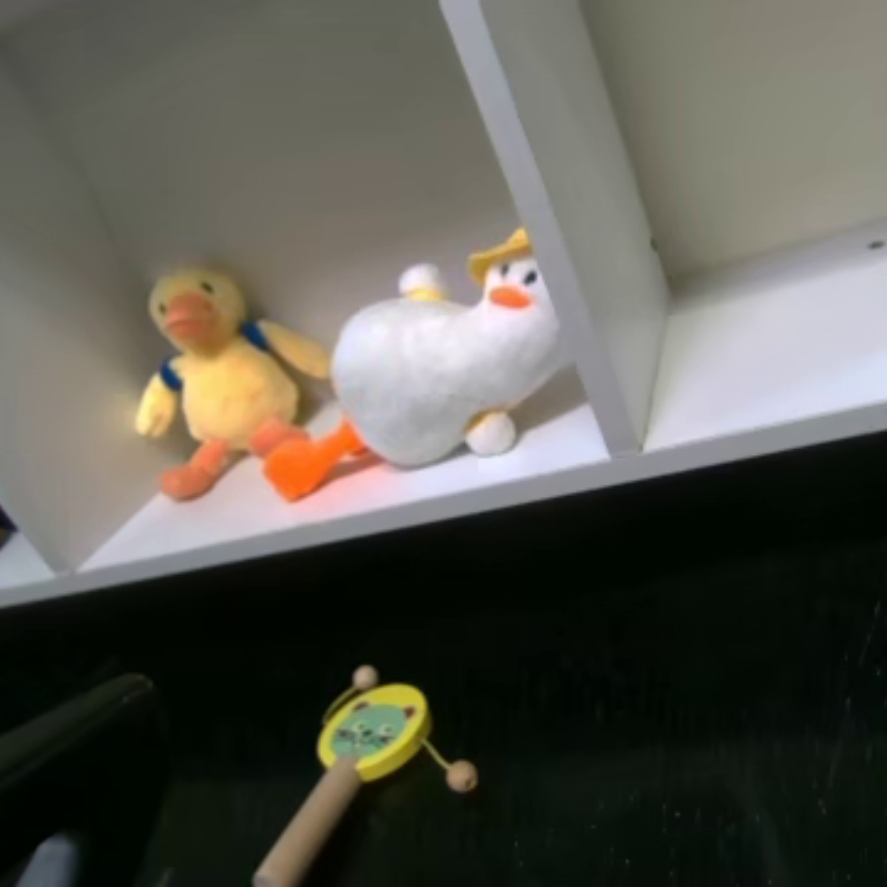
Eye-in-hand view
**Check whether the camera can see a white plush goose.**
Yes

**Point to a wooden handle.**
(311, 824)

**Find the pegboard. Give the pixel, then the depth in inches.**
Not found

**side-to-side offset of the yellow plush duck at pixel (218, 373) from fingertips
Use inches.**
left by 7.8

